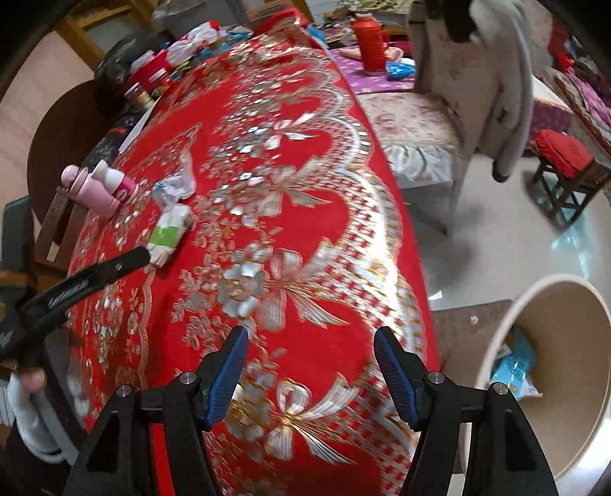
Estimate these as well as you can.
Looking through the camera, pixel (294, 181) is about 223 mm away.
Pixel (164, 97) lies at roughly 575 mm from the camera.
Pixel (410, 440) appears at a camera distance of 116 mm.
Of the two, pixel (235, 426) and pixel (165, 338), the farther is pixel (165, 338).
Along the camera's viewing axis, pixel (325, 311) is 167 mm out.
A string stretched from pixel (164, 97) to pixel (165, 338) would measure 897 mm.
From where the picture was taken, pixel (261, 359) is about 168 mm away.
